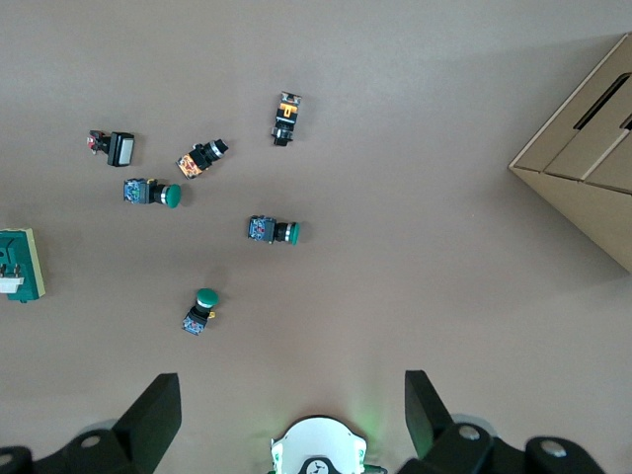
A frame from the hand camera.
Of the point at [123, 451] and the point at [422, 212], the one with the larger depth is the point at [422, 212].
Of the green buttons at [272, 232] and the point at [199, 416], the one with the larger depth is the point at [199, 416].
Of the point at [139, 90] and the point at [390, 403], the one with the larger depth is the point at [390, 403].
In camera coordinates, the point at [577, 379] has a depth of 72.8 cm.
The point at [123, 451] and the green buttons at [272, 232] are 50.8 cm apart.
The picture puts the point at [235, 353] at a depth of 70.5 cm.
